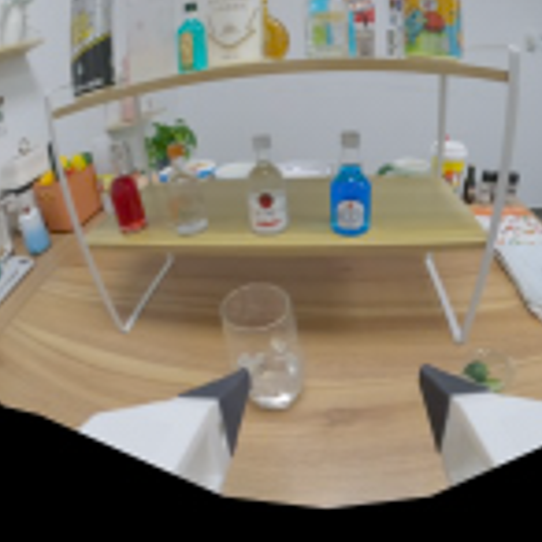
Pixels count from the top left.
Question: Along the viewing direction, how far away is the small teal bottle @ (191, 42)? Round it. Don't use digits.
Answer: Thirty-two centimetres.

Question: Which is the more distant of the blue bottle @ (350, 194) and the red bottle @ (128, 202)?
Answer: The red bottle.

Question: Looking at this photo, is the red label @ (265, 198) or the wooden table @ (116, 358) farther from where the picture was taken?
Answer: The wooden table.

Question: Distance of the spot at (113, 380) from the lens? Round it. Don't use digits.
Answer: Thirty-eight centimetres.

